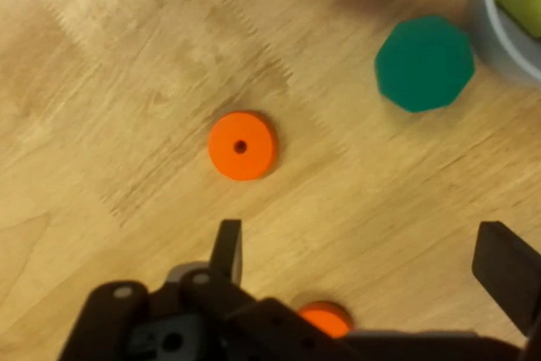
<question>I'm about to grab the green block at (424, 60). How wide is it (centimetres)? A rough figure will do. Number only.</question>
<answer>4</answer>
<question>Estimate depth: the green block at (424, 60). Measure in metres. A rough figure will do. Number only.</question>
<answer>0.18</answer>
